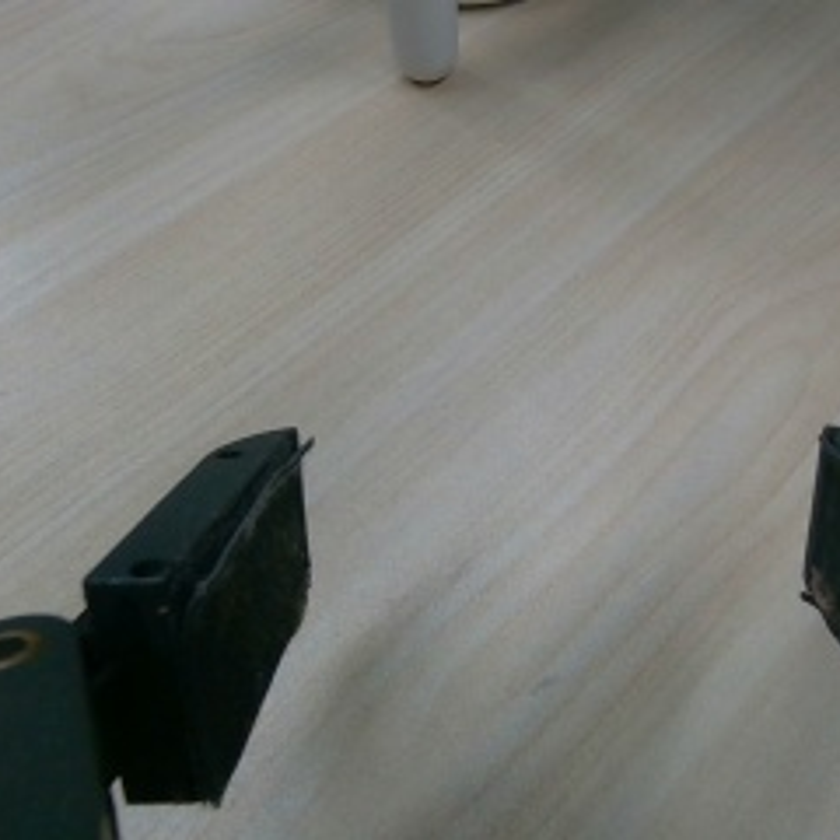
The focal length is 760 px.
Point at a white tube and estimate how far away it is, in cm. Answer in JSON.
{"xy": [421, 40], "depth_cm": 19.5}
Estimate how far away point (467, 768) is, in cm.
11.4
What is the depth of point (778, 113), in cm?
20.3
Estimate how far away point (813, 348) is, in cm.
16.0
